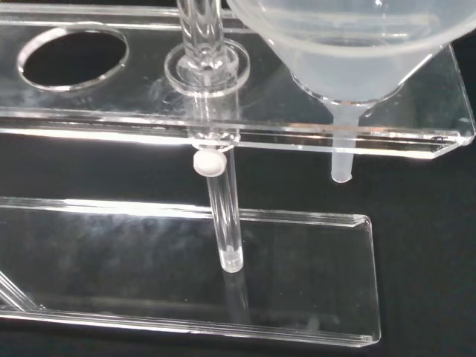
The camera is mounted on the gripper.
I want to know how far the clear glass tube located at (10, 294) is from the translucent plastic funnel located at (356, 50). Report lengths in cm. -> 29.8
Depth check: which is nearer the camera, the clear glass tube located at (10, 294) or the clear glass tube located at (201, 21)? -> clear glass tube located at (201, 21)
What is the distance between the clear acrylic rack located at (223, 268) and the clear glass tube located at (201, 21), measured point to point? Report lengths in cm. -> 19.6
